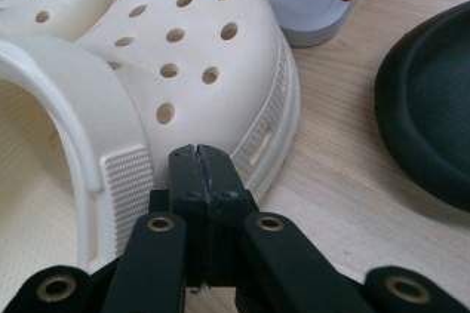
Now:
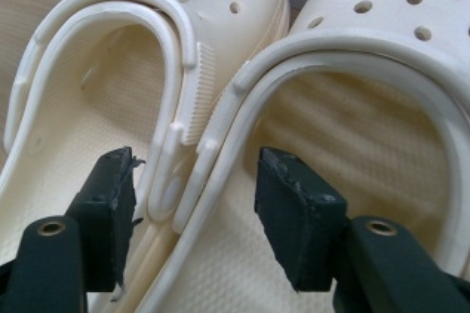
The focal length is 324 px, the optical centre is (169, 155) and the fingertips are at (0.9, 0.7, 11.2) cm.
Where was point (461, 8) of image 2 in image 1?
[221, 9]
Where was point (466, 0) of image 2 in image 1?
[227, 1]
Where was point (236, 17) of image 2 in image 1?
[40, 26]
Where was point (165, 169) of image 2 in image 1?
out of view
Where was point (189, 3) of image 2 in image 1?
out of view
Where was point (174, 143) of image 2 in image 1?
out of view
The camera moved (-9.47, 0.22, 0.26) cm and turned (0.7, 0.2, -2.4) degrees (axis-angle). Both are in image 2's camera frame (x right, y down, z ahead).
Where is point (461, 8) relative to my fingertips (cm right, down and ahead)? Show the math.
In image 1: (221, 9)
Lens distortion: small
With the camera's turn undone = (221, 9) rotated by (-0.7, -0.2, 2.4) degrees = (226, 16)
Shift in x = 226 - 461 = -235 px
Pixels from centre = 226 - 169 = 57 px
Depth = (focal length * move right - pixels from centre * move ahead) / shift = (324 * (-9.47) - 57 * 0.26) / (-235) = (-3068.28 - 14.82) / (-235) = -3083.1 / (-235) = 13.1 cm
Right of the camera = (x - centre x) * depth / focal length = (461 - 169) * 13.1 / 324 = 11.8 cm
Down from the camera = (y - centre y) * depth / focal length = (8 - 155) * 13.1 / 324 = -5.9 cm
From the fingertips = (right, down, depth) - fingertips = (11.8, -5.9, 13.1) - (0.9, 0.7, 11.2) = (10.9, -6.6, 1.9) cm
Between the fingers? no
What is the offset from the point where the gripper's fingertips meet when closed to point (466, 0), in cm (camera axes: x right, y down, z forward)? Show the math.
In image 1: (227, 1)
Lens distortion: small
With the camera's turn undone = (227, 1) rotated by (-0.7, -0.2, 2.4) degrees = (232, 8)
Shift in x = 232 - 466 = -234 px
Pixels from centre = 232 - 169 = 63 px
Depth = (focal length * move right - pixels from centre * move ahead) / shift = (324 * (-9.47) - 63 * 0.26) / (-234) = (-3068.28 - 16.38) / (-234) = -3084.66 / (-234) = 13.2 cm
Right of the camera = (x - centre x) * depth / focal length = (466 - 169) * 13.2 / 324 = 12.1 cm
Down from the camera = (y - centre y) * depth / focal length = (0 - 155) * 13.2 / 324 = -6.3 cm
From the fingertips = (right, down, depth) - fingertips = (12.1, -6.3, 13.2) - (0.9, 0.7, 11.2) = (11.2, -7.0, 2.0) cm
Between the fingers? no
